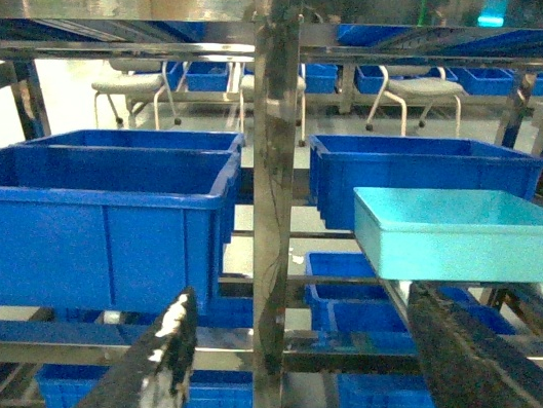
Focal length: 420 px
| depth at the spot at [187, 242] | 525 mm. |
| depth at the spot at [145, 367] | 71 mm. |
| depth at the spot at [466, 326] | 80 mm. |
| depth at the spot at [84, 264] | 531 mm. |
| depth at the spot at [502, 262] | 673 mm. |
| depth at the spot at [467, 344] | 77 mm. |
